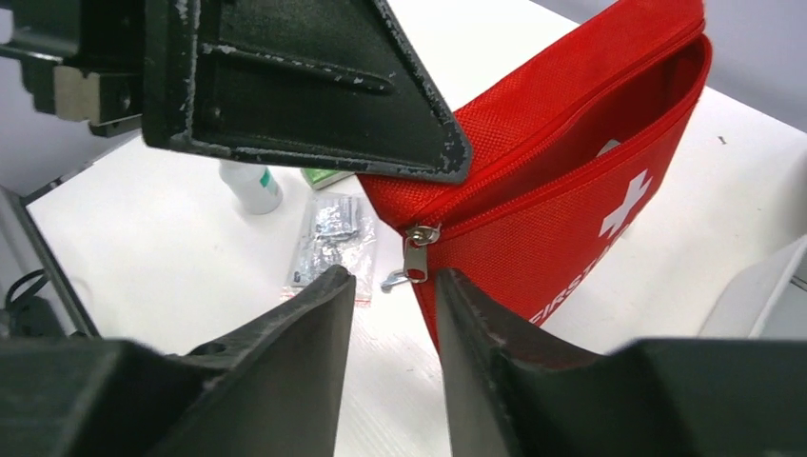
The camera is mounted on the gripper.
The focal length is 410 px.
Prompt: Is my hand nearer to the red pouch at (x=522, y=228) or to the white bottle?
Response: It would be the red pouch.

